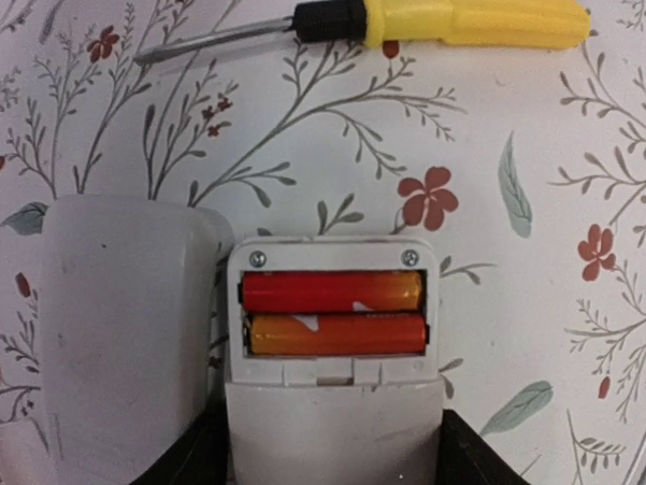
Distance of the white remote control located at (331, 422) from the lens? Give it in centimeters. 8.1
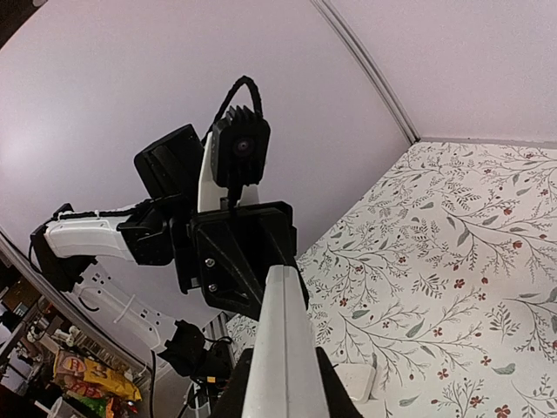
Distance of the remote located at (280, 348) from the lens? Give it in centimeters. 7.6
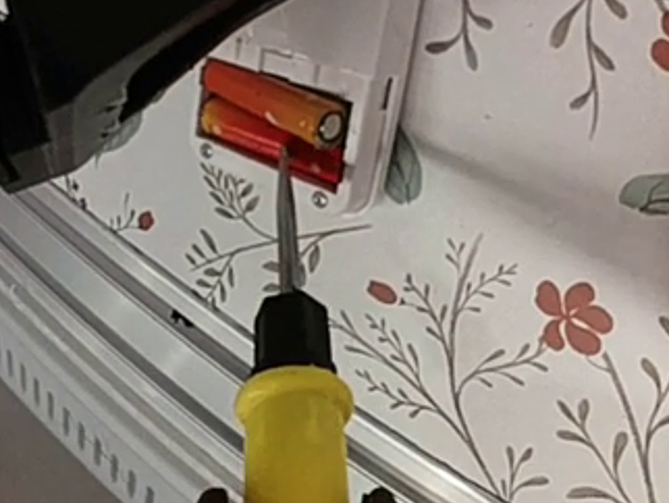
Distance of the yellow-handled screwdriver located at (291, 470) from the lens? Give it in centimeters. 9.6
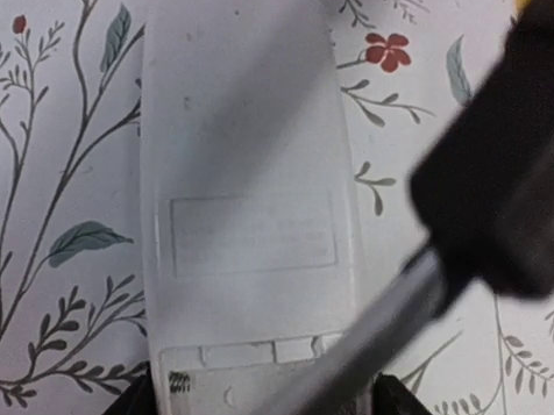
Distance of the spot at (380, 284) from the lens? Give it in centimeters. 11.2
